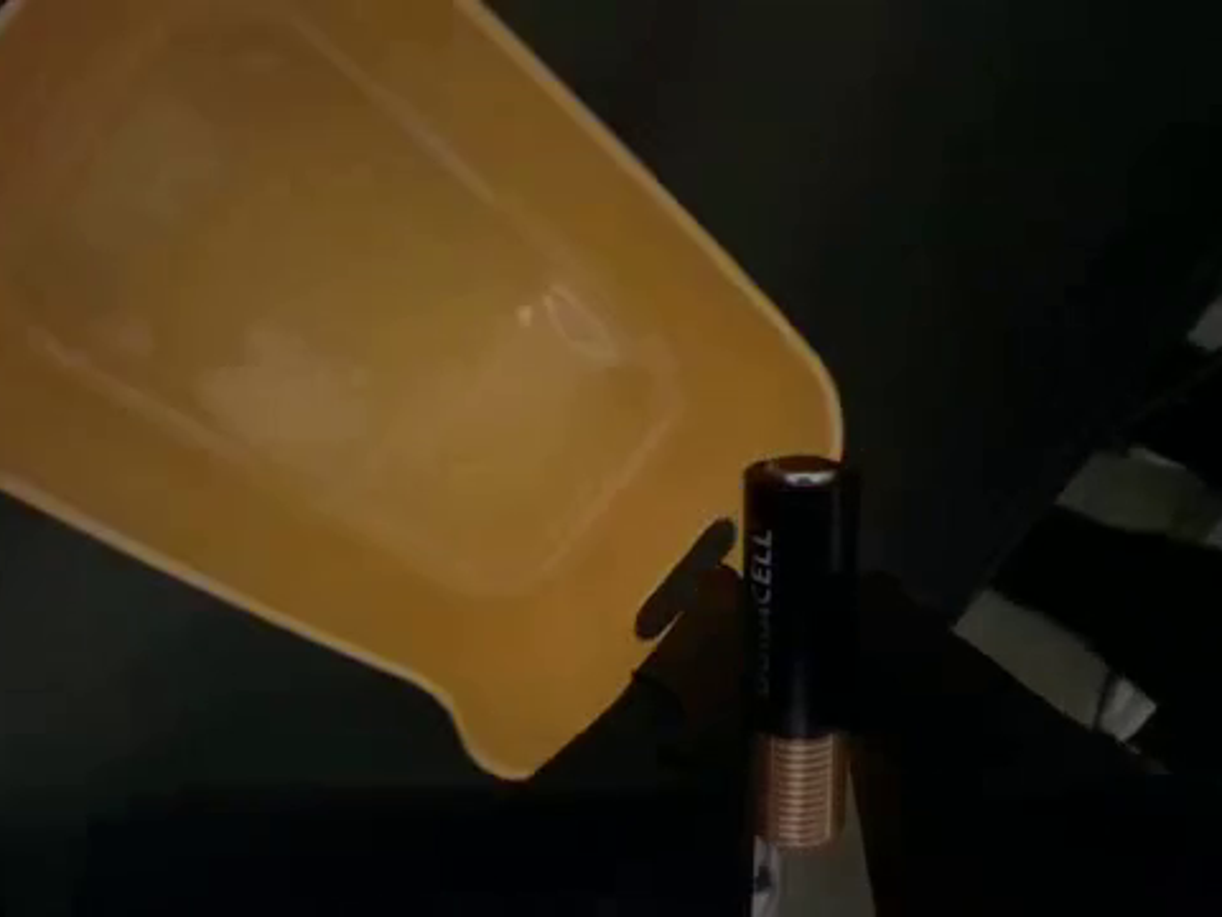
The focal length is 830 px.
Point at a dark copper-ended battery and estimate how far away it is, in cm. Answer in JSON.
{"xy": [795, 487], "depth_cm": 8.4}
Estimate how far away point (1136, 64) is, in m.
0.248
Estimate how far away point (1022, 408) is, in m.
0.282
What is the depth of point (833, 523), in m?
0.086
